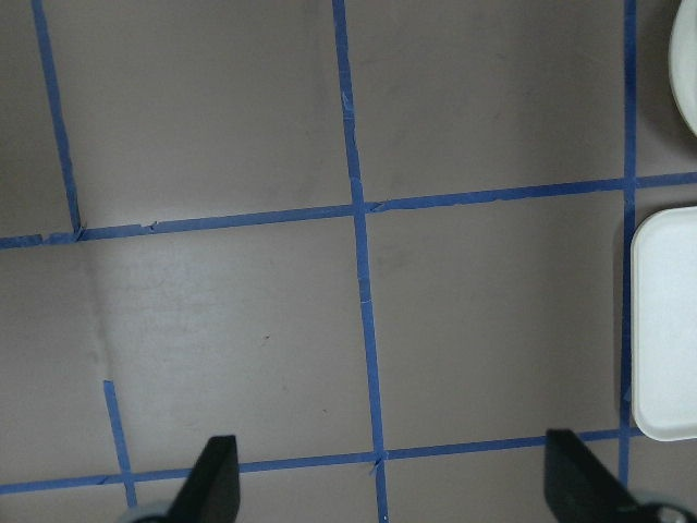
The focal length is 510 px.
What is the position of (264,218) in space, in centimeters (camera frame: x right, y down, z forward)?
(-7.6, -3.8, 44.5)

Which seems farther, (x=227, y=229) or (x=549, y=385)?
(x=549, y=385)

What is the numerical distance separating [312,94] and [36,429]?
0.407 metres

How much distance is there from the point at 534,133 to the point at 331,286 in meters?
0.220

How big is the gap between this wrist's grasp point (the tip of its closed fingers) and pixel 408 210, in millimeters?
306

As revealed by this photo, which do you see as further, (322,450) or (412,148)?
(322,450)

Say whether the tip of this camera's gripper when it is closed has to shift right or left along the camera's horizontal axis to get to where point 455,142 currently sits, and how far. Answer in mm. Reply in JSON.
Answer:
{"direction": "right", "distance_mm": 78}

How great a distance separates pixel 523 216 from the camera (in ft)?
1.469

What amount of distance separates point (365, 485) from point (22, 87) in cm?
47.2

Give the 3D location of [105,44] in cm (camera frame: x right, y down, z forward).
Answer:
(-20.2, -17.9, 41.5)

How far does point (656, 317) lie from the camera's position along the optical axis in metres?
0.466

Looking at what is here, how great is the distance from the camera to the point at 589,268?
458 millimetres

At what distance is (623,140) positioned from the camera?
1.431 ft

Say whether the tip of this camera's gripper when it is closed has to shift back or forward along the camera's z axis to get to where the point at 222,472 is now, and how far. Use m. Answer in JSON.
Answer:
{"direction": "back", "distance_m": 0.031}

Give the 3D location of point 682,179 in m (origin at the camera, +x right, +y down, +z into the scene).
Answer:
(0.291, -0.072, 0.443)

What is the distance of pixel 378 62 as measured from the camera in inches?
16.57

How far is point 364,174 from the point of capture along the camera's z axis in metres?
0.439

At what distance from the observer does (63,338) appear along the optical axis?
46.4 centimetres

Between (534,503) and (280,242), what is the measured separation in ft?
1.184

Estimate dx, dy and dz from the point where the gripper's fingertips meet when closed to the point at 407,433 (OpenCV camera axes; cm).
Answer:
(4.3, 10.7, 32.7)

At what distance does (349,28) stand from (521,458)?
42.5 centimetres

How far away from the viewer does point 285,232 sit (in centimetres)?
44.8

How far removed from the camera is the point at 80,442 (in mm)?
485

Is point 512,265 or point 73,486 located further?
point 73,486

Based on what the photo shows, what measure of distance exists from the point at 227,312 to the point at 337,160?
0.169m
